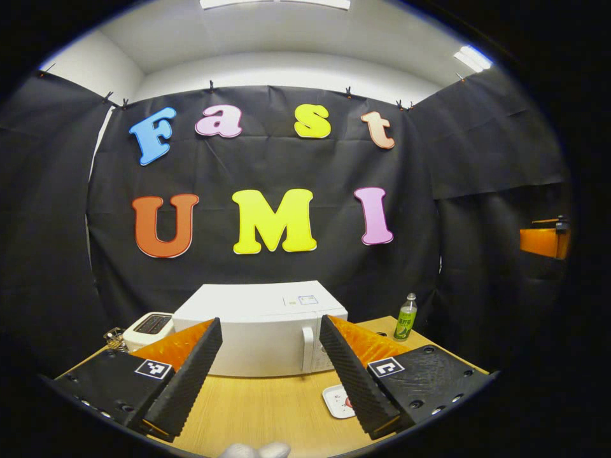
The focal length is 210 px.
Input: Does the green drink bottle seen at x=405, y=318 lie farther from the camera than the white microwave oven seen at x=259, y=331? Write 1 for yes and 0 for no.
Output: 1
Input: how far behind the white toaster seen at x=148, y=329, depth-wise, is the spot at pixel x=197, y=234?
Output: ~36.5 cm
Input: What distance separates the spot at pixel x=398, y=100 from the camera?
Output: ~99.6 cm
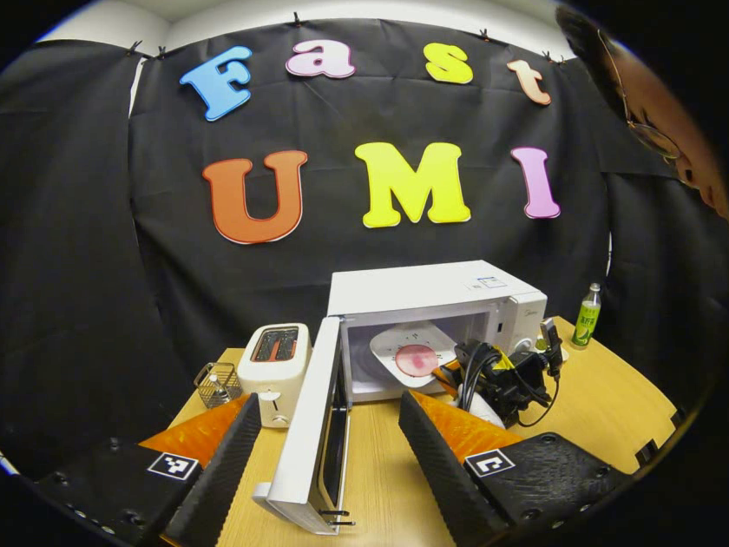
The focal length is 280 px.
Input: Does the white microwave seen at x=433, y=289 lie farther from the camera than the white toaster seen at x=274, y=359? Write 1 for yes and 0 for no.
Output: 1
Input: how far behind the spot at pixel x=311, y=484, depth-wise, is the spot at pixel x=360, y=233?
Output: ~65.7 cm
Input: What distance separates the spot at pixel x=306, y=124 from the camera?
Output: ~70.2 cm
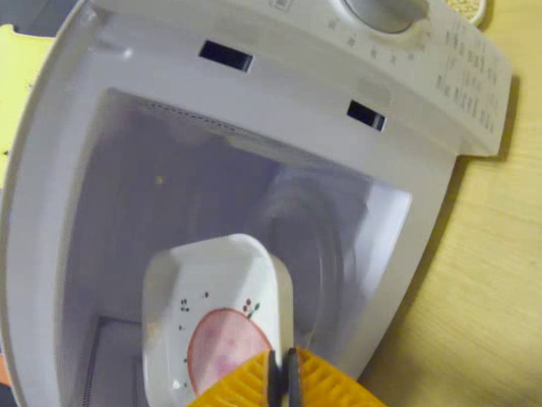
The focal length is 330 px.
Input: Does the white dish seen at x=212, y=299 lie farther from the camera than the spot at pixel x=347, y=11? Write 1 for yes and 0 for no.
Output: 1
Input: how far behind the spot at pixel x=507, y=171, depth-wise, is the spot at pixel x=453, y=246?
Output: ~2.5 cm
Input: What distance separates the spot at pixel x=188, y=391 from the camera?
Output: ~16.7 cm
